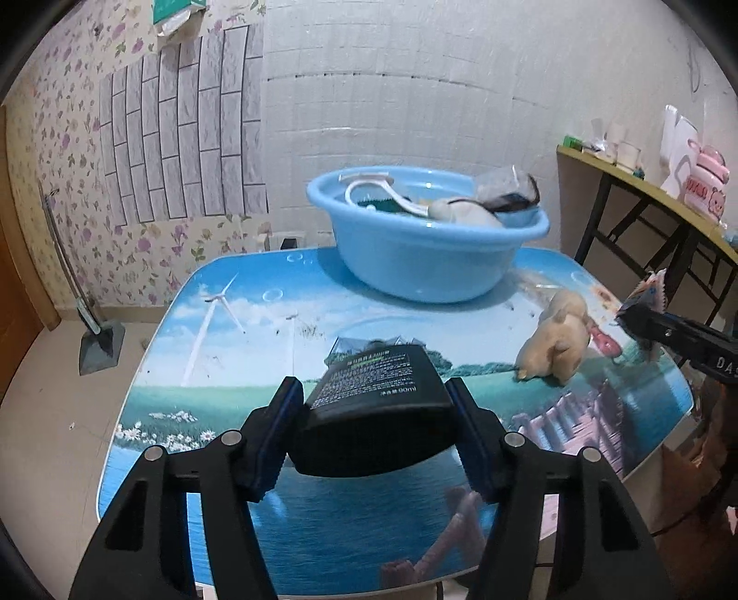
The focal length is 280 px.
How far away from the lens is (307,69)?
521 mm

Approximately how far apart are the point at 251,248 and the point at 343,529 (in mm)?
870

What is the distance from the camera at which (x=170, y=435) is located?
14.2 centimetres

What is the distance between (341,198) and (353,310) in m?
0.148

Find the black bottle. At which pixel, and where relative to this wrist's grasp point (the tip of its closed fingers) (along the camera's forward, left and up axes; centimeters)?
[376,402], offset (-3.8, -0.2, 0.3)

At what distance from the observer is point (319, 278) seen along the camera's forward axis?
30.2 centimetres

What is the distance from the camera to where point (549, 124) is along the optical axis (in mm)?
607

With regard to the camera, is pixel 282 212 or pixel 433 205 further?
pixel 282 212

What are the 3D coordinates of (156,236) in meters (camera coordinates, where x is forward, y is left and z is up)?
(0.762, 0.750, 0.250)

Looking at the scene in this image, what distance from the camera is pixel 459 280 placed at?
0.770ft

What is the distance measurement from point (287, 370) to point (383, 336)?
8.3cm

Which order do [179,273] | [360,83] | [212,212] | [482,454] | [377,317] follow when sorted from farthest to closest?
[179,273] → [212,212] → [360,83] → [377,317] → [482,454]

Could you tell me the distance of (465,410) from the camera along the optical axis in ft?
0.302

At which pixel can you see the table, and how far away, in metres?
[240,332], 0.229 metres

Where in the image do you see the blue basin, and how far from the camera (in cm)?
[429,251], 21.2 cm

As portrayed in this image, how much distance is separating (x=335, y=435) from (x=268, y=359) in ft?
0.444

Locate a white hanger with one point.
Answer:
(399, 198)

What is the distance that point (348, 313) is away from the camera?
0.256 metres

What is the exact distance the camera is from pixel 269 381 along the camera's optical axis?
7.48 inches

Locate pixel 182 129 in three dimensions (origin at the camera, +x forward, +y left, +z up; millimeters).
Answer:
(565, 547, 516)

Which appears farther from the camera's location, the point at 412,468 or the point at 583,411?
the point at 583,411
